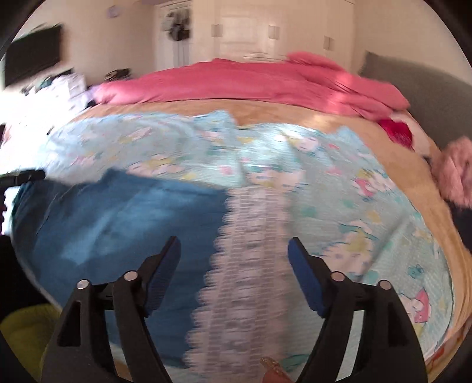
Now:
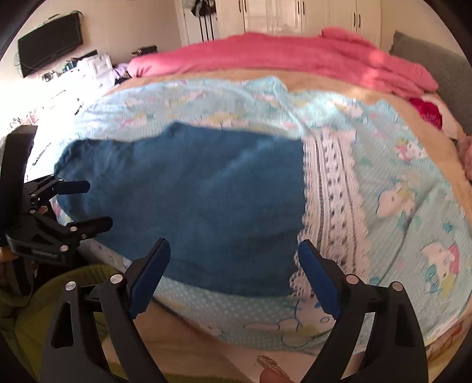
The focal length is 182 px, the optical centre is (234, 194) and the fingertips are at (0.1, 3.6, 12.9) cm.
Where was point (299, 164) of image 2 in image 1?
[217, 225]
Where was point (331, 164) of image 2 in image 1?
[254, 223]
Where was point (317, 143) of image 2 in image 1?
[242, 198]
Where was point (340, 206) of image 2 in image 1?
[251, 279]
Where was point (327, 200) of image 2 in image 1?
[238, 271]
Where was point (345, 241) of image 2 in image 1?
[249, 324]
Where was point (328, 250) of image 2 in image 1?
[225, 333]
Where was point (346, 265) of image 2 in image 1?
[244, 352]
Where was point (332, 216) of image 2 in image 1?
[238, 291]
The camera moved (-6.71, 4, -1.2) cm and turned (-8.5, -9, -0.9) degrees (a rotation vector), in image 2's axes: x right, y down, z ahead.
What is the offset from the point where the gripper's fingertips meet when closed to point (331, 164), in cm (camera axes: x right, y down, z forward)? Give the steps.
Match in image 1: (254, 223)
Lens distortion: too large to triangulate
Depth by eye ≈ 19.2 cm
Right of the camera ≈ 11.7 cm
Down from the camera ≈ -3.6 cm
From the fingertips = (right, down, depth) − fingertips = (11.7, -3.6, 19.2) − (0.1, 3.6, 12.9) = (11.6, -7.2, 6.3) cm
Between the fingers? no
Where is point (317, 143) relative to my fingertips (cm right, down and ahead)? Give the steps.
Match in image 1: (242, 198)
Lens distortion: too large to triangulate
Depth by eye ≈ 21.9 cm
Right of the camera ≈ 11.2 cm
Down from the camera ≈ -6.7 cm
From the fingertips = (right, down, depth) − fingertips = (11.2, -6.7, 21.9) − (0.1, 3.6, 12.9) = (11.1, -10.3, 9.0) cm
Between the fingers? no
